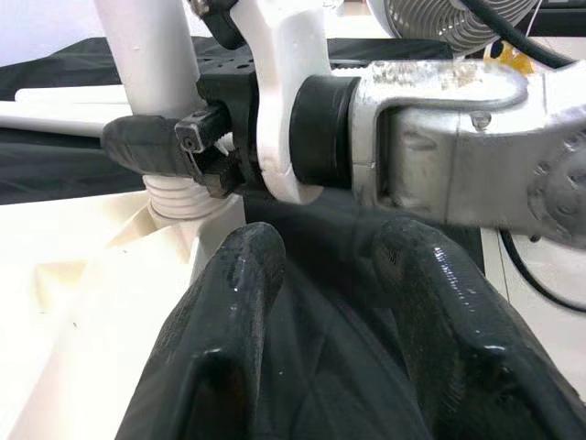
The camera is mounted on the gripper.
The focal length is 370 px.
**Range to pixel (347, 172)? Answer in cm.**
about 13.4 centimeters

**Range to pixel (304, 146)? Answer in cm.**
about 13.2 centimeters

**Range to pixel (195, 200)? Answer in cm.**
about 18.4 centimeters

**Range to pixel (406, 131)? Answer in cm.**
about 12.0 centimeters

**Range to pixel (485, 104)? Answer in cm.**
about 11.1 centimeters

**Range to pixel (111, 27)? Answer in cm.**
about 14.9 centimeters

